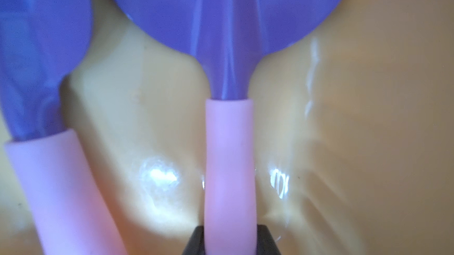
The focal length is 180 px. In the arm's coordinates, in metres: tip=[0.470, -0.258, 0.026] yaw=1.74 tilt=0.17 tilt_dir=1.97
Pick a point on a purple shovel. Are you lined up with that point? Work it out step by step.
Purple shovel: at (227, 21)
Spot straight below the gripper: (229, 227)
Error right in the image ≈ -0.001 m
Error up in the image ≈ 0.093 m
Image right, in the arm's axes = (cos(yaw), sin(yaw)) = (cos(1.74), sin(1.74)) = (-0.168, 0.986)
Image up, in the arm's axes = (-sin(yaw), cos(yaw)) = (-0.986, -0.168)
Move = error right * image right + error up * image up = -0.001 * (-0.168, 0.986) + 0.093 * (-0.986, -0.168) = (-0.092, -0.017) m
Target = tip + move = (0.470, -0.258) + (-0.092, -0.017) = (0.378, -0.275) m
Length of the move = sqrt((-0.092)^2 + (-0.017)^2) = 0.094 m
Lined up (within 0.02 m)? 0.094 >= 0.02, so no
